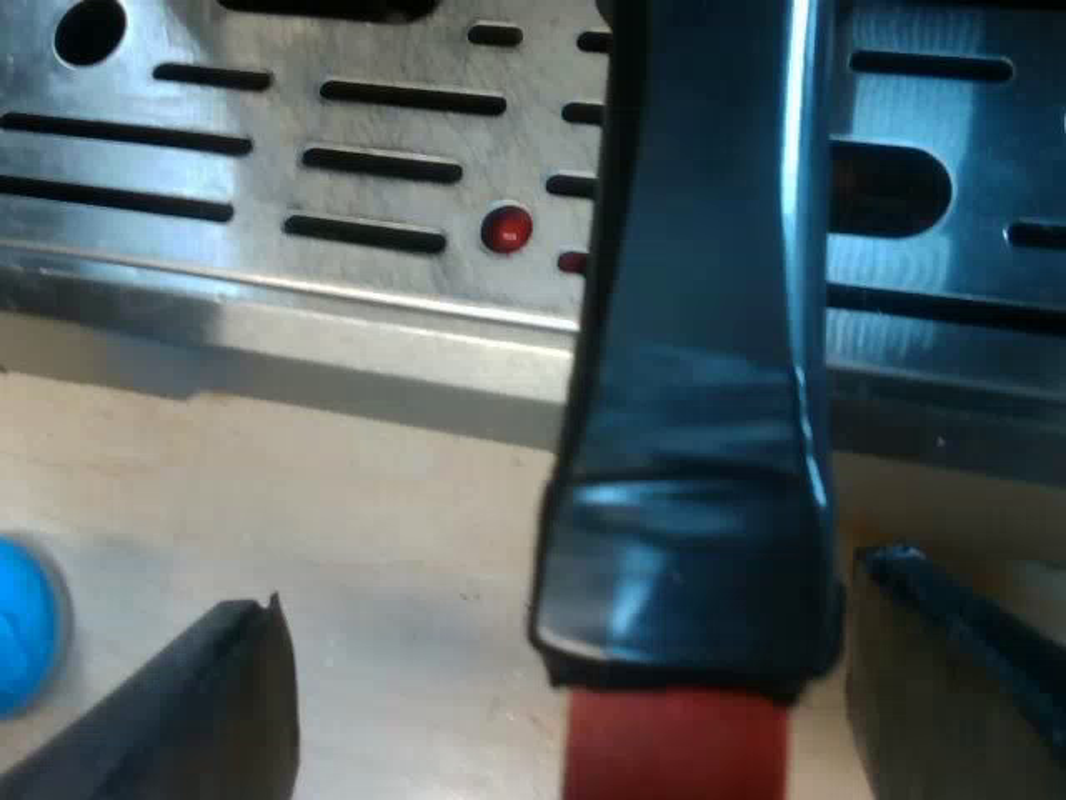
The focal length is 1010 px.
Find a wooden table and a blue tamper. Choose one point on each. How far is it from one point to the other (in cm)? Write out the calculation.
Wooden table: at (333, 500), depth ≈ 26.2 cm
Blue tamper: at (20, 642), depth ≈ 25.5 cm
Gap in the image plane ≈ 8.3 cm
Depth gap = 26.2 − 25.5 = 0.7 cm
Total distance = √(gap in the image plane² + depth gap²) = √(8.3² + 0.7²) = 8.3 cm
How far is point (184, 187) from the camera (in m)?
0.224
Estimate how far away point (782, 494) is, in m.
0.085
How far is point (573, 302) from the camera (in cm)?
20.0
